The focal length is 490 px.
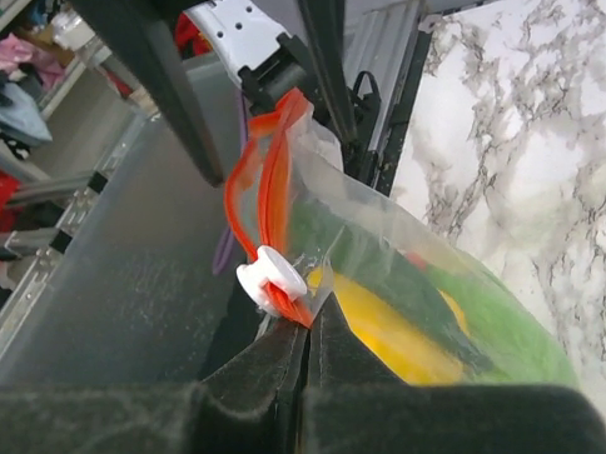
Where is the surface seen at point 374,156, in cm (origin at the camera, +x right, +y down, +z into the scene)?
(7.8, -7.5, 52.5)

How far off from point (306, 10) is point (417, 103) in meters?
0.418

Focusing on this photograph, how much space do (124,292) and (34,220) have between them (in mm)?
444

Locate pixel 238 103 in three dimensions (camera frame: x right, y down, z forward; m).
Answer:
(-0.095, -0.186, 0.748)

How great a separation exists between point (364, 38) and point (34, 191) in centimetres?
67.0

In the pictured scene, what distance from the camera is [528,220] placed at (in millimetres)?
387

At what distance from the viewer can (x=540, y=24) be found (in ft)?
1.687

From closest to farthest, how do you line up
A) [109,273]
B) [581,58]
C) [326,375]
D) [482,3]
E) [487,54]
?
1. [326,375]
2. [581,58]
3. [487,54]
4. [482,3]
5. [109,273]

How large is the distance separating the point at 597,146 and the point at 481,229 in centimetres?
11.8

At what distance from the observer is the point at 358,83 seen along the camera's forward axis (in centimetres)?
59.5

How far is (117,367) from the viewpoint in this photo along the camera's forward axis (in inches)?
21.79

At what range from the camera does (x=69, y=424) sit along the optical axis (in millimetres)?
33

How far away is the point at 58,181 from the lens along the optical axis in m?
0.907

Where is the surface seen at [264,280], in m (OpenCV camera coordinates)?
(-0.008, 0.012, 0.112)

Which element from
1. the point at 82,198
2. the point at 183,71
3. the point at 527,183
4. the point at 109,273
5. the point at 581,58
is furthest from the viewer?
the point at 82,198

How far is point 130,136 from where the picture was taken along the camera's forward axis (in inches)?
35.44

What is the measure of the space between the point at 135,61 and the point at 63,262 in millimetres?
691

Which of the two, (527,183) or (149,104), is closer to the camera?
(527,183)

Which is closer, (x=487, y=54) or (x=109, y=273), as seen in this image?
(x=487, y=54)

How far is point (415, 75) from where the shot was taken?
578 millimetres

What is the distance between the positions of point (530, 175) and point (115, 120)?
2.531m

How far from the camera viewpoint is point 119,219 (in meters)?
0.749

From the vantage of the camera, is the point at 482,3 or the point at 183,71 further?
the point at 482,3
